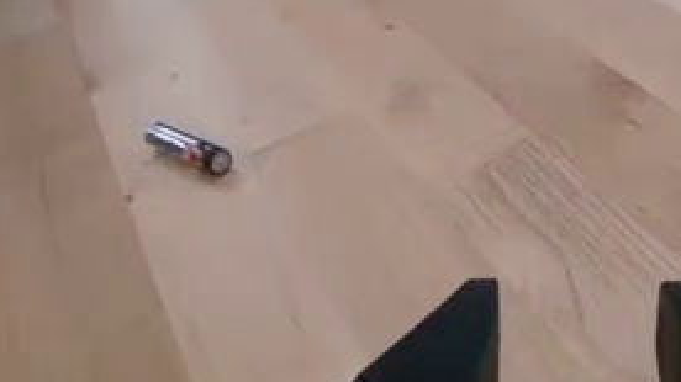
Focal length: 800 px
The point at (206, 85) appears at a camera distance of 14.8 inches.
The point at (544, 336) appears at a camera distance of 8.7 inches.
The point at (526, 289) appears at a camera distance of 9.2 inches.
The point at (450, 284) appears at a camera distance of 9.7 inches.
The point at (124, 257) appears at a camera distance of 11.8 inches.
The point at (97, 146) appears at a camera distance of 14.1 inches.
